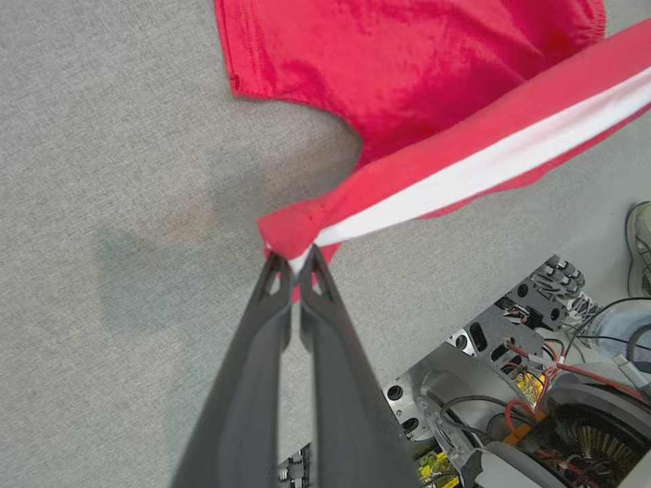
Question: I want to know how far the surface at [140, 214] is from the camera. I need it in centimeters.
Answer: 19.5 cm.

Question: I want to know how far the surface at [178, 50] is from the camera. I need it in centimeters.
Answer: 19.0 cm.

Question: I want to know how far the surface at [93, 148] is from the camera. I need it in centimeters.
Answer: 18.1 cm.

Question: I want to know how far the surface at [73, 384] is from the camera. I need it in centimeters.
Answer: 19.9 cm.

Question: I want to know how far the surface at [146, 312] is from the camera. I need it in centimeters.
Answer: 20.7 cm.

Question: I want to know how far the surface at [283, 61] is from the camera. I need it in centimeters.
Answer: 21.0 cm.

